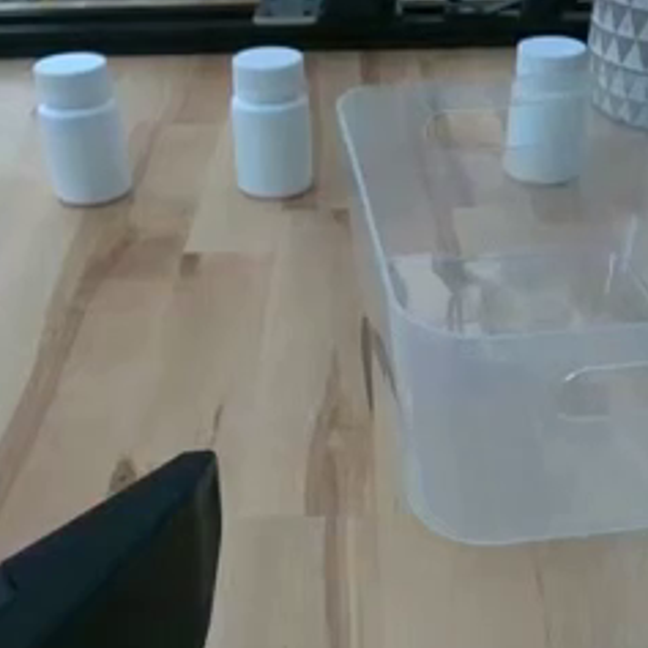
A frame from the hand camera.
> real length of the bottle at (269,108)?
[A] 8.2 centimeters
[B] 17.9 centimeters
[A]
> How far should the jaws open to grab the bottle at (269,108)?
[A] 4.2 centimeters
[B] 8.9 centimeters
[A]
